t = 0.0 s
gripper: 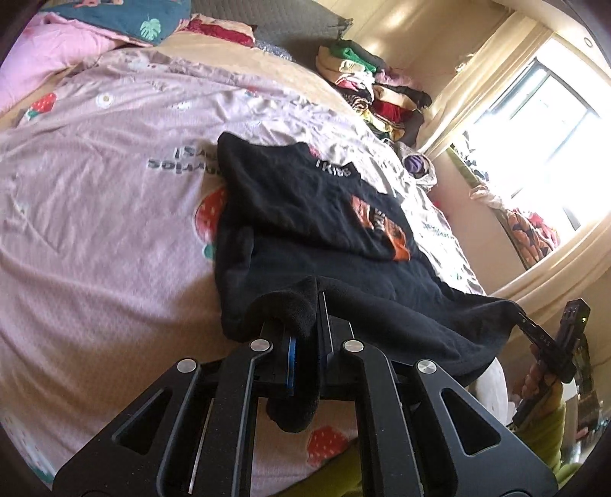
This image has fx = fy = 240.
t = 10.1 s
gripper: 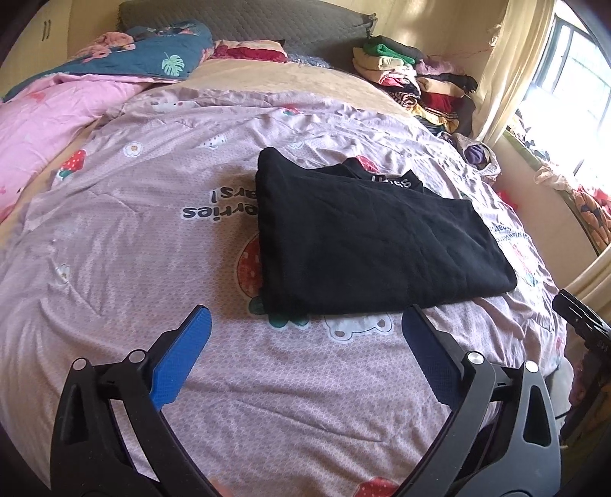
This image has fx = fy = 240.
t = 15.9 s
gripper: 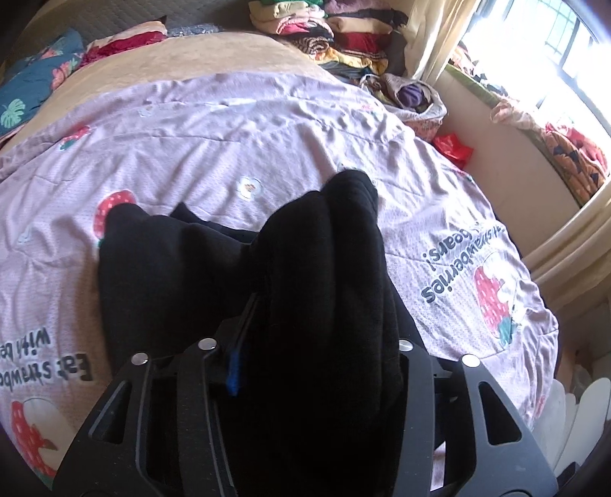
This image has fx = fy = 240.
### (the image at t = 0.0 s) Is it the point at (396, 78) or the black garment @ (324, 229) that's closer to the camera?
The black garment @ (324, 229).

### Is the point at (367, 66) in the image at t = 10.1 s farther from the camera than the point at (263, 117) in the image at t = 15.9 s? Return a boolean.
True

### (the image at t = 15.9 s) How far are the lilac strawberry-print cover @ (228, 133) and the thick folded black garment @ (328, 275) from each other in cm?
28.1 centimeters.

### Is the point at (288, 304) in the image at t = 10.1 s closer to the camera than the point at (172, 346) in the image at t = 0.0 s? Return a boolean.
False

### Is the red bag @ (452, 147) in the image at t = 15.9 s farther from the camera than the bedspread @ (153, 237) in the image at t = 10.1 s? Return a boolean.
True

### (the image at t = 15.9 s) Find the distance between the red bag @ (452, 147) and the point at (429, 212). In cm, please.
127.6 centimeters.

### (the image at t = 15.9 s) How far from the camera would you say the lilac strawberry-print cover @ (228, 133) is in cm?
28.4 centimeters.

